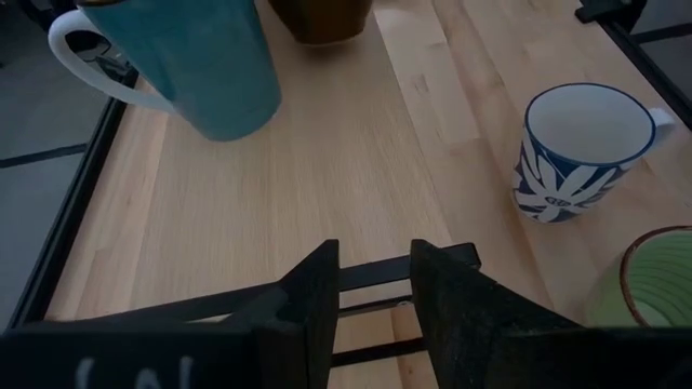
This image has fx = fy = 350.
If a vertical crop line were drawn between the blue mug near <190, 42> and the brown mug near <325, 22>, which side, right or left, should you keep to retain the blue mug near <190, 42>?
Left
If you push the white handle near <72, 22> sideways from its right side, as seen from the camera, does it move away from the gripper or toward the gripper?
Away from the gripper
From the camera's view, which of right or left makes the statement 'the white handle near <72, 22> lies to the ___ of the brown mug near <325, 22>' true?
Left
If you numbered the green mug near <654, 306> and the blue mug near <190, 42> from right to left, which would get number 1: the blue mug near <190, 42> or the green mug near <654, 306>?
The green mug
